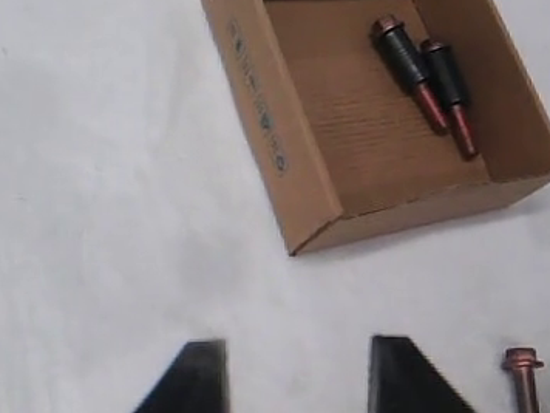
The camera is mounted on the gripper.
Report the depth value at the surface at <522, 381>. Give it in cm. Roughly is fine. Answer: 38 cm
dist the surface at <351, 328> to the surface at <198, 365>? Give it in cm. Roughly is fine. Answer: 27 cm
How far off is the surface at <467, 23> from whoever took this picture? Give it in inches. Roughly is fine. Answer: 17 in
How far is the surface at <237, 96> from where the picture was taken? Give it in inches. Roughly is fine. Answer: 15 in
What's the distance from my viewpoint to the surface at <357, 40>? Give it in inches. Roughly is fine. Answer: 17 in
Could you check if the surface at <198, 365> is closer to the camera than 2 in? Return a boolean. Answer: false
